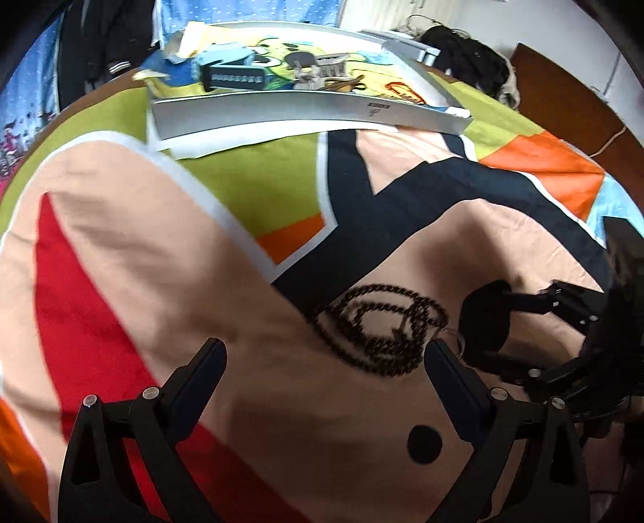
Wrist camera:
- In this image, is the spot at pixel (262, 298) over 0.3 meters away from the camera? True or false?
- False.
